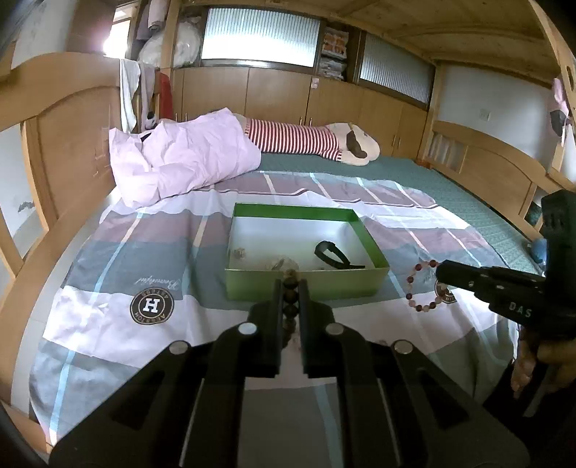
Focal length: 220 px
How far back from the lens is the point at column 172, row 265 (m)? 0.385 metres
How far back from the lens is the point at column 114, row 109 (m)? 0.465 metres
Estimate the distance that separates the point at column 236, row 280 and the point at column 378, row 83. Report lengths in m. 1.644 metres
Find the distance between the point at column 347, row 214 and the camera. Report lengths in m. 0.519 metres
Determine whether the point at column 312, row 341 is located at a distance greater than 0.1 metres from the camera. No
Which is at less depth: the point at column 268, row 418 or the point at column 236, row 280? The point at column 268, row 418
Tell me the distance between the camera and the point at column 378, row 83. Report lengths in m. 1.240 metres
